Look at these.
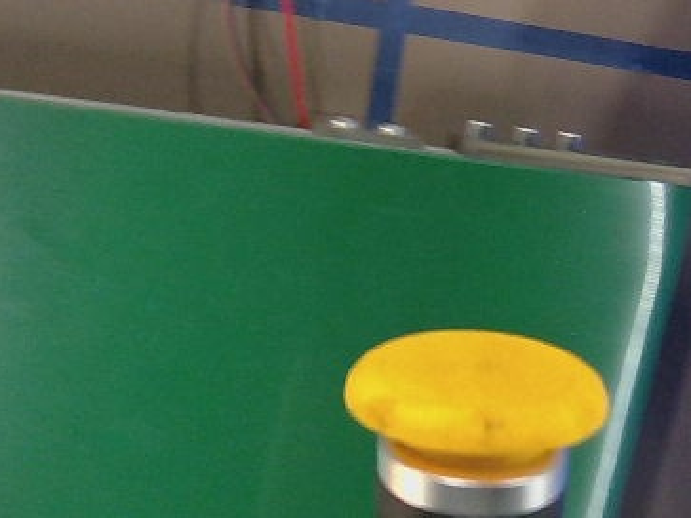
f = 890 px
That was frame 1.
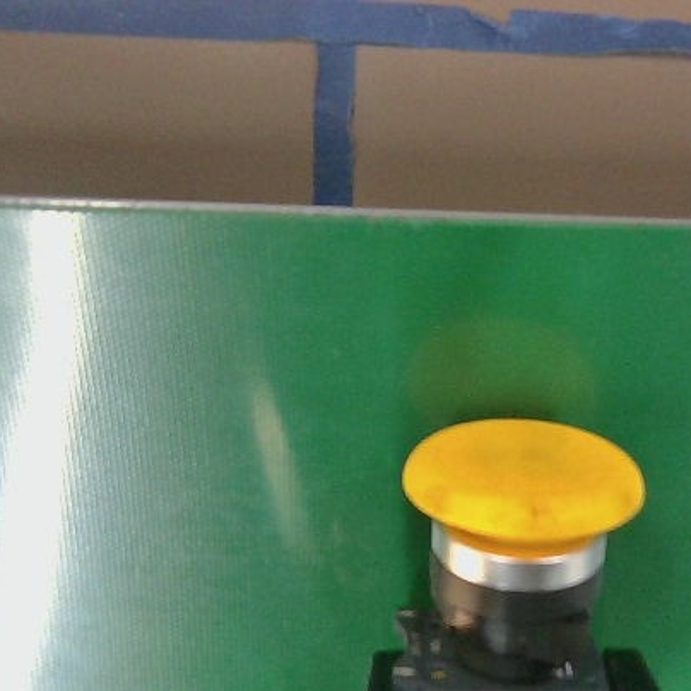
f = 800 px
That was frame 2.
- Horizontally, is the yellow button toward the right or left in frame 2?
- right
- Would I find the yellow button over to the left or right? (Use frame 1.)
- right
